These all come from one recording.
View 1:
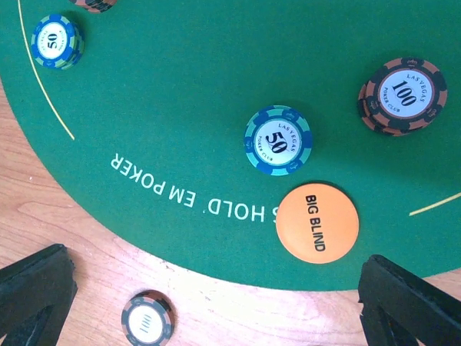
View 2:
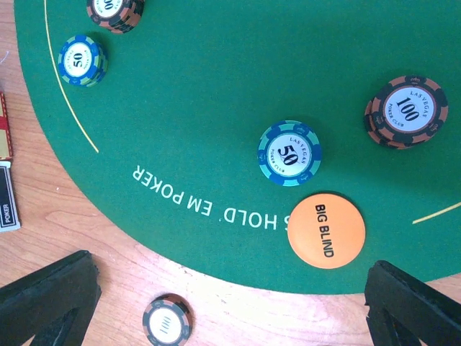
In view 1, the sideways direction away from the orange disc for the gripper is left.
